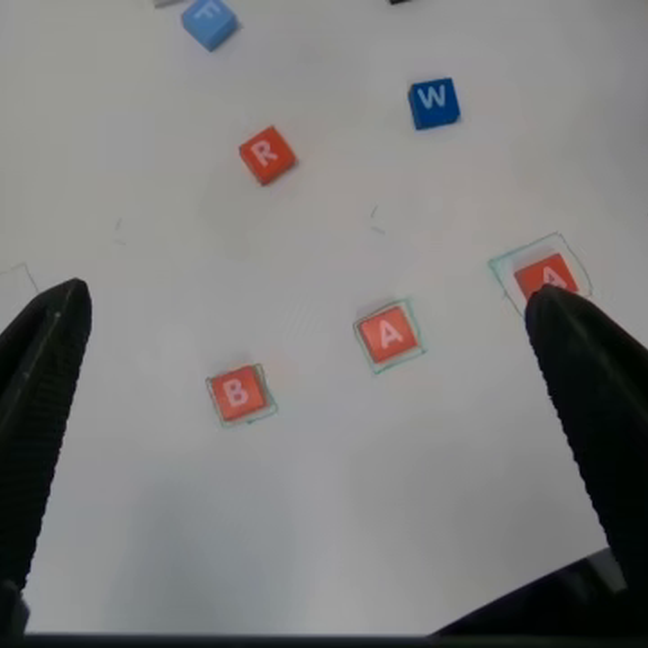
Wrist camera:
**How wide is the block near (436, 108) where the fingers would close on it?**
3.3 cm.

**Where along the depth axis is the block near (436, 108), counting from the camera?**
41.6 cm.

